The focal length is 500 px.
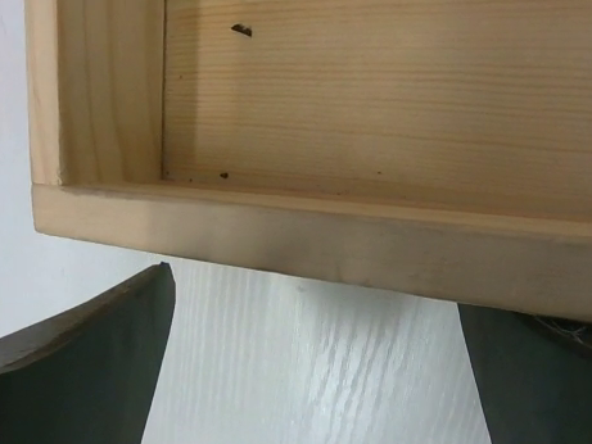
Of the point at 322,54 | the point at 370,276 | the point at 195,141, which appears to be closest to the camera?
the point at 370,276

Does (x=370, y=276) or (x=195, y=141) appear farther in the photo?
(x=195, y=141)

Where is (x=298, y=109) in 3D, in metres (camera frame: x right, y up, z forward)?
(0.001, 0.037, 0.164)

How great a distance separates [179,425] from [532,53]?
193 millimetres

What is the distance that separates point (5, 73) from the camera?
0.803 ft

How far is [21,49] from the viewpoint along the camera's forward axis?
23.8 cm

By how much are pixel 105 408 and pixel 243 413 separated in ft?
0.33

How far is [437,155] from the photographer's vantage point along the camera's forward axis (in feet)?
0.47

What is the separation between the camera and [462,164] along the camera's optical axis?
142 millimetres

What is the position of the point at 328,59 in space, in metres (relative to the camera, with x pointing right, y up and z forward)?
(0.010, 0.051, 0.158)

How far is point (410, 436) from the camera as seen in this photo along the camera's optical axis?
0.541 ft

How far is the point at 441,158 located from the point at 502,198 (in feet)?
0.07

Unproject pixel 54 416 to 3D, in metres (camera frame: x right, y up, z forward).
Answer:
(-0.040, -0.032, 0.085)

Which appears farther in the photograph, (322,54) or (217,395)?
(217,395)

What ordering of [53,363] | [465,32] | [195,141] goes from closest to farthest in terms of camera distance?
[53,363], [465,32], [195,141]

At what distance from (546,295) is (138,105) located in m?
0.14

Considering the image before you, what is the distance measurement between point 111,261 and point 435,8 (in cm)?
16.7

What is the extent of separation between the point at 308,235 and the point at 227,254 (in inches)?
0.94

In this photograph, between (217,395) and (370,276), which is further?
(217,395)

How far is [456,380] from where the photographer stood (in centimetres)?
15.6

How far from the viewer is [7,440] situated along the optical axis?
7.3 cm

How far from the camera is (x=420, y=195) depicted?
0.486ft

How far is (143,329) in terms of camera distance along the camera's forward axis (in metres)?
0.12
